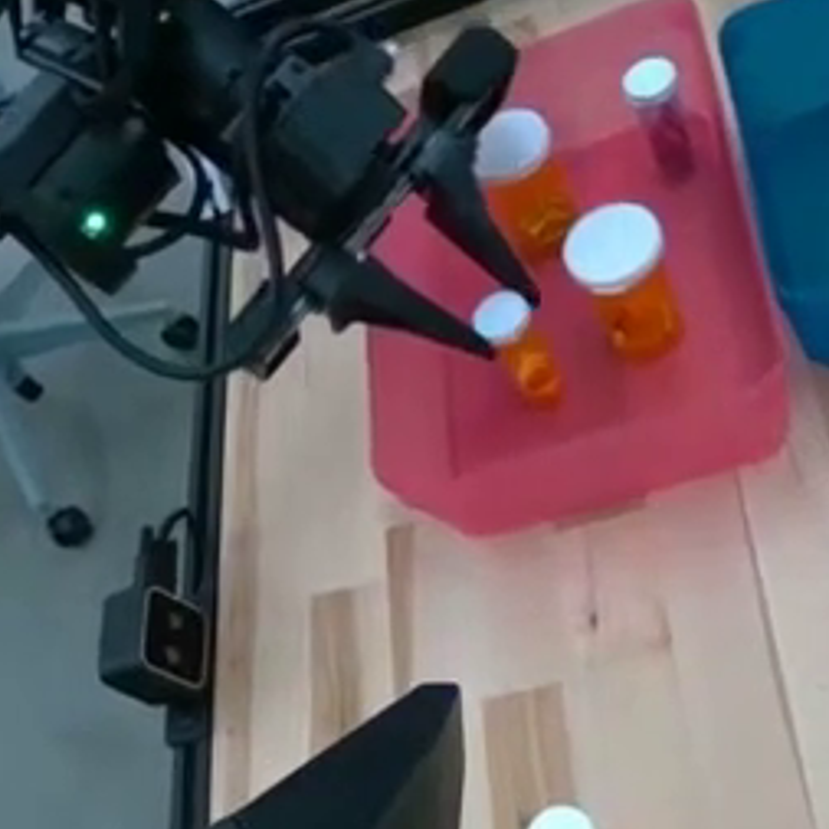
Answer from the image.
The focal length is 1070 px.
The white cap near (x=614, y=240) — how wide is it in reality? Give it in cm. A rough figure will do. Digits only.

4

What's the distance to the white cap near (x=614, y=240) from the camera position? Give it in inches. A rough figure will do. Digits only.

19

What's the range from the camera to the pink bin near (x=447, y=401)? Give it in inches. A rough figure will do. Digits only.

22

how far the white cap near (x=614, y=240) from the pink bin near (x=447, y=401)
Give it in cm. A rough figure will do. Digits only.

13

